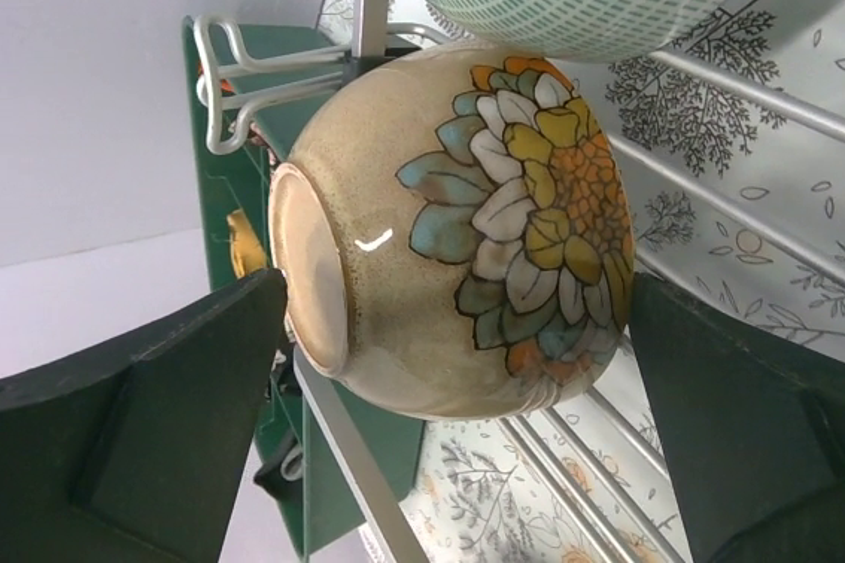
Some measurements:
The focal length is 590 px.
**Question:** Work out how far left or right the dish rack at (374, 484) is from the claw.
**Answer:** 27 mm to the left to line up with the dish rack at (374, 484).

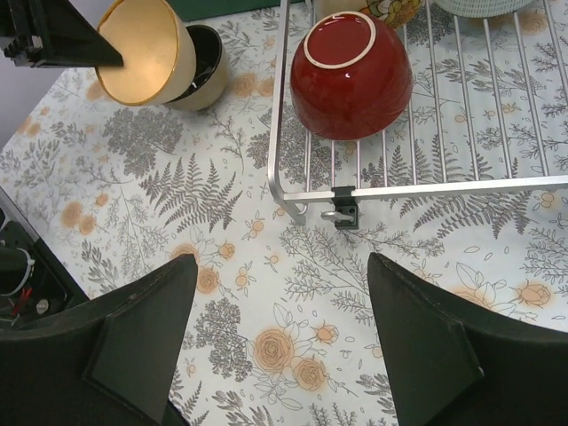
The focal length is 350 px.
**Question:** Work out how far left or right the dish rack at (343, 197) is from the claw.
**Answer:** 49 mm to the right to line up with the dish rack at (343, 197).

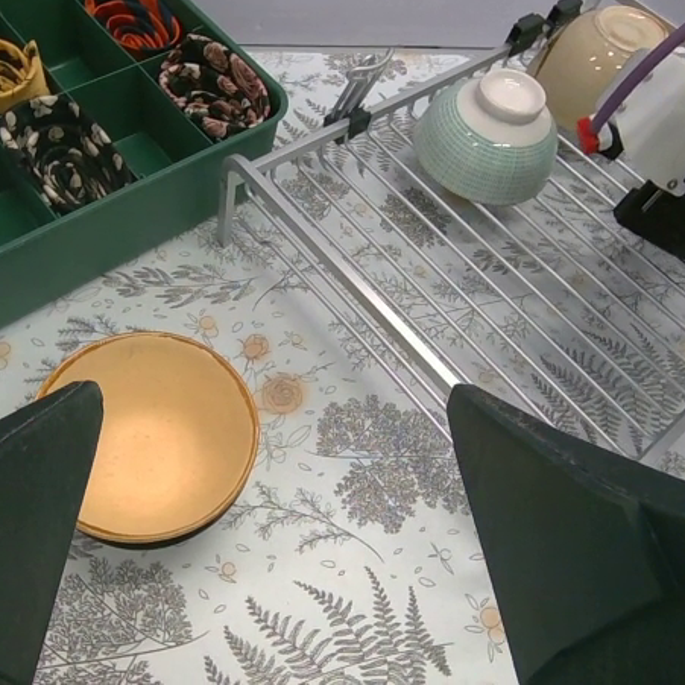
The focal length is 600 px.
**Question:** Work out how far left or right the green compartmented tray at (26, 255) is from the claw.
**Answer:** 145 mm to the left to line up with the green compartmented tray at (26, 255).

